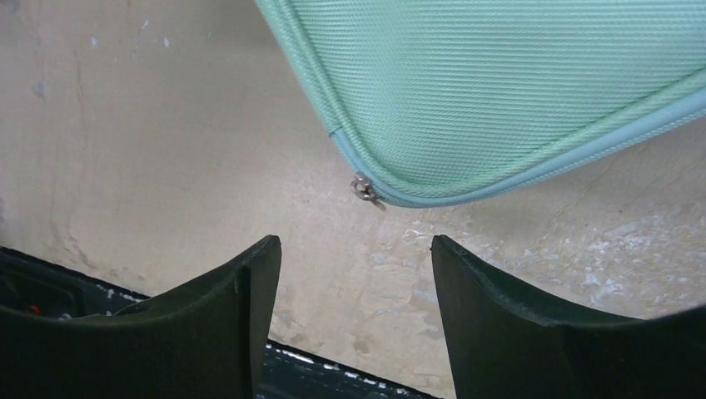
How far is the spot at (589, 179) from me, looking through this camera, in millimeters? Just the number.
201

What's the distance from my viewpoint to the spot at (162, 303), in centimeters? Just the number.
7.9

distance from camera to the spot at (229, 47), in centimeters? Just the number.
24.6

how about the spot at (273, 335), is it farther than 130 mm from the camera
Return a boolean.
True

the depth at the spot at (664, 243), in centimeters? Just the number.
19.9

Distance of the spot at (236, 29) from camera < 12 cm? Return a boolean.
False

